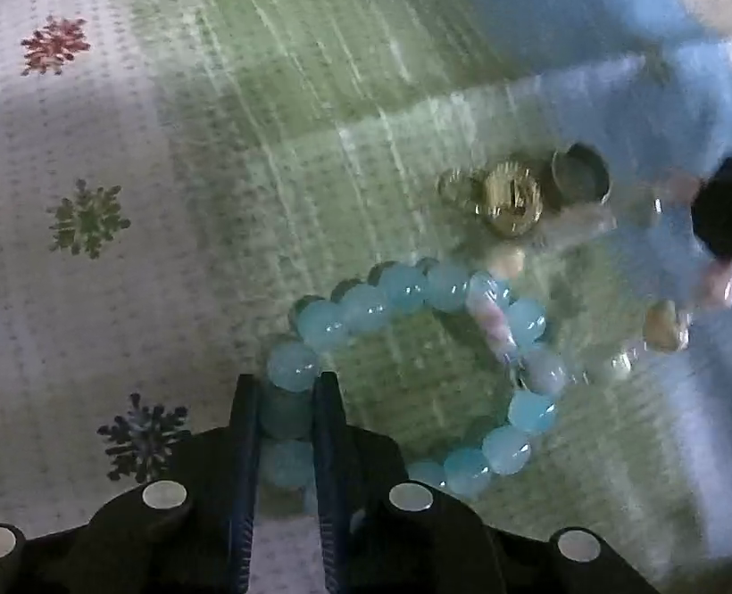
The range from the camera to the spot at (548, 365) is 12.9 centimeters.
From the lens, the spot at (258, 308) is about 12.5 centimeters away.
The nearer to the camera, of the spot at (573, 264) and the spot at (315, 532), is the spot at (315, 532).
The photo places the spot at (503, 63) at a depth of 15.7 centimeters.
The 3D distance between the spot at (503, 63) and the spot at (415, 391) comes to 10.3 centimeters.
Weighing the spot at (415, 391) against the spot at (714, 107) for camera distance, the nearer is the spot at (415, 391).
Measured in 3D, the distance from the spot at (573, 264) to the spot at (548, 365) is 3.2 centimeters.
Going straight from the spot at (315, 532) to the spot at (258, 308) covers 5.4 centimeters.
